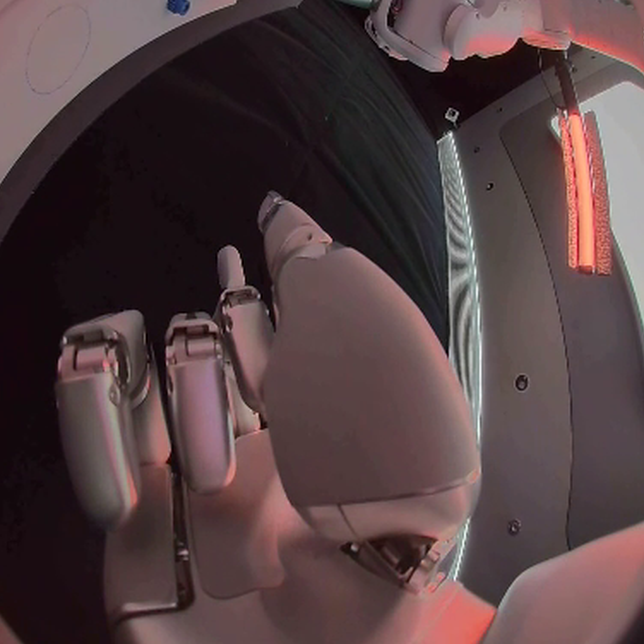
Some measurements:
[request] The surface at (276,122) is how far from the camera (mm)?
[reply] 742
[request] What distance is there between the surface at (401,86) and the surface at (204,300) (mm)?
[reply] 2840
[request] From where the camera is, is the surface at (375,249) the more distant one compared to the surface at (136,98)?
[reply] Yes.
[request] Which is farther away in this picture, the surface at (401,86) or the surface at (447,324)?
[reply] surface at (401,86)
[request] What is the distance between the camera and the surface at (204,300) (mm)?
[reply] 518
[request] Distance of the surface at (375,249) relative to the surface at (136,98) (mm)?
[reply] 1033
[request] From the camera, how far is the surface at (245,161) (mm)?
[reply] 637
